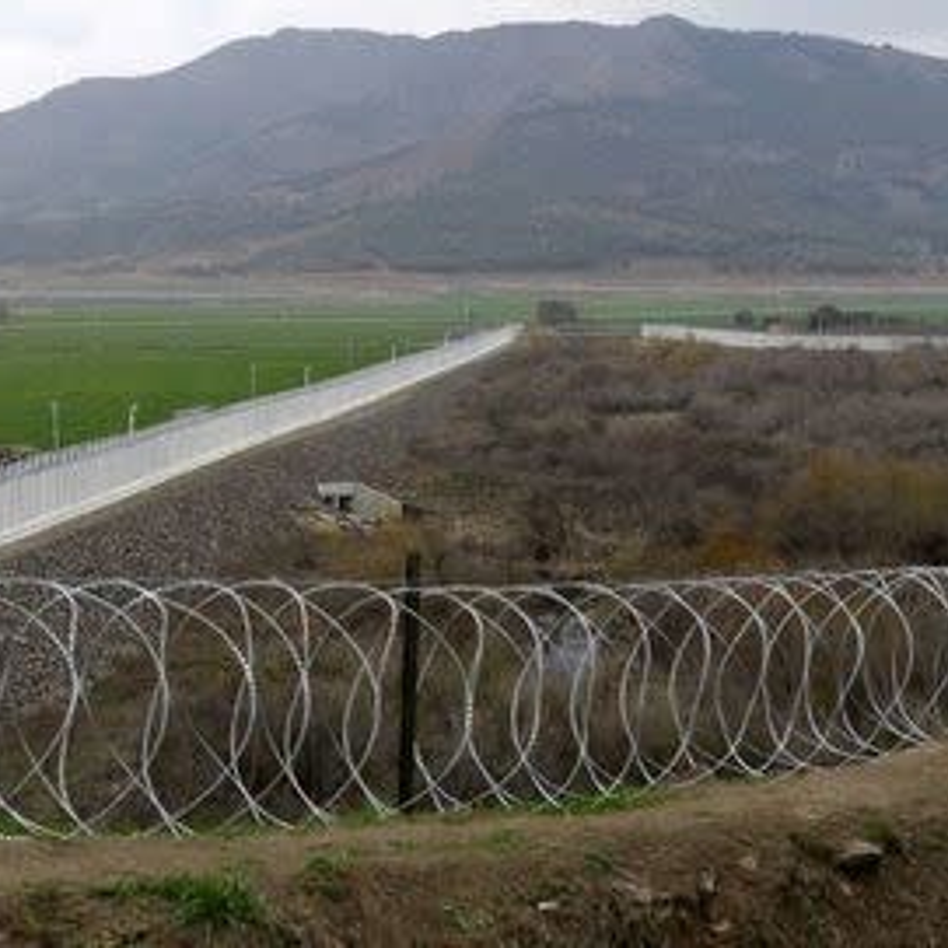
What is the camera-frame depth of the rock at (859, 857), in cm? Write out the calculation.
Edges: (833, 857), (885, 857)
True size across the line of sight ≈ 32.6 cm
Size in pixels = 885 − 833 = 52 px
Focal length ≈ 2370 px
Distance from the camera = focal length × true size ÷ size in pixels = 2370 × 32.6 ÷ 52 = 1485.8 cm
